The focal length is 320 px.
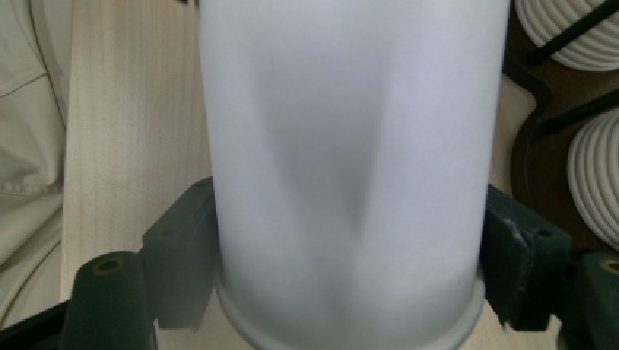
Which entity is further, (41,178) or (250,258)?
(41,178)

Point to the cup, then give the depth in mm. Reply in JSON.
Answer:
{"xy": [351, 146], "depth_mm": 55}

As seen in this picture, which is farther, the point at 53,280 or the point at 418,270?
the point at 53,280

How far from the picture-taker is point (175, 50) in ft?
0.533

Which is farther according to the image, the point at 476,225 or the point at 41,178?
the point at 41,178

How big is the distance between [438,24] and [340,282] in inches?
1.90

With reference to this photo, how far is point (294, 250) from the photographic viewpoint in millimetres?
62

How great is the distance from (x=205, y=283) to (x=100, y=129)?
0.115 meters

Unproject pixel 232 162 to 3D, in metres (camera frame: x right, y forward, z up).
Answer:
(-0.015, 0.063, 0.002)

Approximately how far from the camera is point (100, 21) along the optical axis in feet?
0.532

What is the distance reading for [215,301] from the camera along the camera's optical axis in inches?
5.45

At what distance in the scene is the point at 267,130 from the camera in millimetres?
57

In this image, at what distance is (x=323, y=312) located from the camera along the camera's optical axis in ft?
0.210

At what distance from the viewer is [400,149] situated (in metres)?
0.055

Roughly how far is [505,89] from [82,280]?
0.661ft

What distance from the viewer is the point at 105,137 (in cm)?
15.0

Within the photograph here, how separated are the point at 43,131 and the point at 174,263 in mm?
231

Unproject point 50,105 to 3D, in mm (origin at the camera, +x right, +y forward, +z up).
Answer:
(-183, 222, 49)
